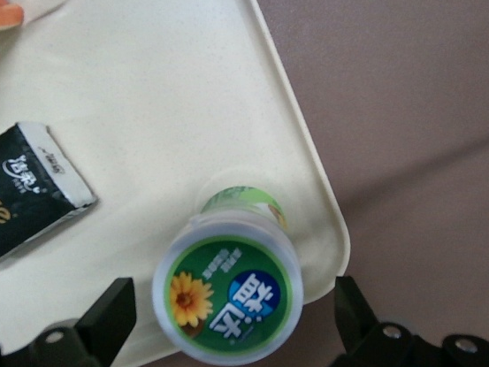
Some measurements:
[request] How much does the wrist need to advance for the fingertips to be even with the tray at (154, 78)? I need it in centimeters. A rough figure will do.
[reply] 5 centimeters
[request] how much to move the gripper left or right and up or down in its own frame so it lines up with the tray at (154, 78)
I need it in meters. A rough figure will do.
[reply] 0.05 meters to the left and 0.10 meters up
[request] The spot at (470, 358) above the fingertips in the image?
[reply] no
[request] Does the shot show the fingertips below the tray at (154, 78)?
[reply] yes
